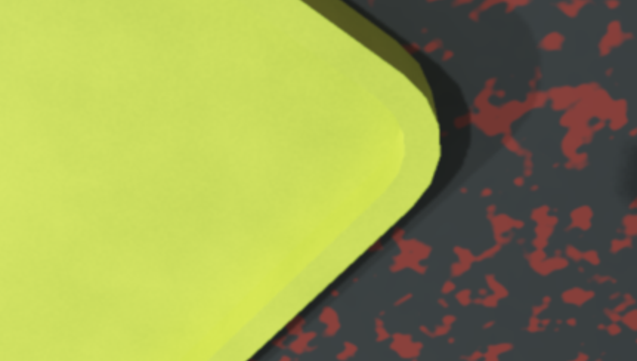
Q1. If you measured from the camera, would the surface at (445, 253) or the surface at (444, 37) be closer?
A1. The surface at (444, 37)

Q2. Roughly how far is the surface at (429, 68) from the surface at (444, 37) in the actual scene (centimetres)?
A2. Around 0.8 centimetres

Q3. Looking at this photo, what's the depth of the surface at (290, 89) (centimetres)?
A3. Around 20.8 centimetres

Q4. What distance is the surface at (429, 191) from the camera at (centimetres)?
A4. Around 22.8 centimetres

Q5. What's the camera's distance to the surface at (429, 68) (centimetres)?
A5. Around 20.9 centimetres

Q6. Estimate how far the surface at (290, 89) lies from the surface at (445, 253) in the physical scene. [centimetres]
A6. Around 5.8 centimetres

